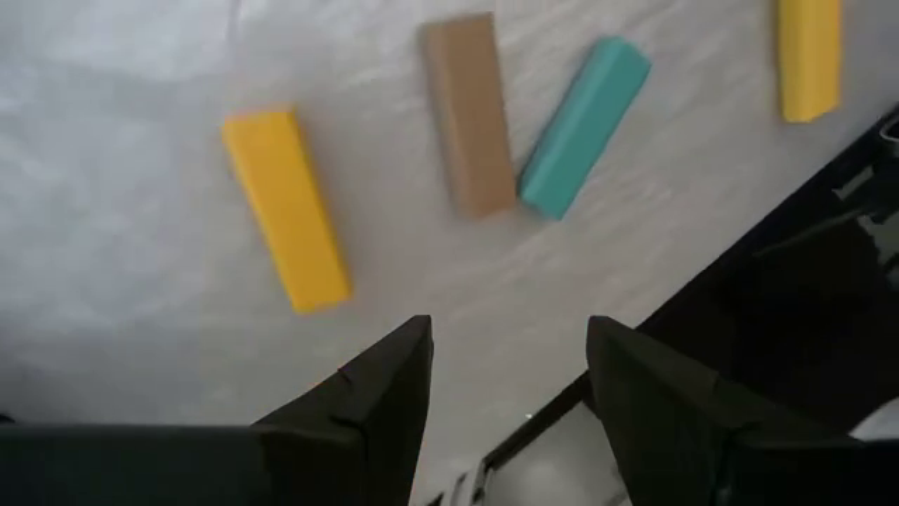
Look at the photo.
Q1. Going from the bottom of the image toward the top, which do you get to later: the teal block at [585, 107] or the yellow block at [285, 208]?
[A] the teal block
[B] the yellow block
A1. A

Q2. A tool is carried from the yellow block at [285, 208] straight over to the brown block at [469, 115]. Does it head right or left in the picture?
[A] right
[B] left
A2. A

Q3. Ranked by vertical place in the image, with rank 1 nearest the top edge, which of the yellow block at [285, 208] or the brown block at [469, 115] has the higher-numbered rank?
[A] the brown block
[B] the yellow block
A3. B

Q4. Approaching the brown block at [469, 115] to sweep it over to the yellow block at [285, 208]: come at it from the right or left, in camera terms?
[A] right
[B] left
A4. A

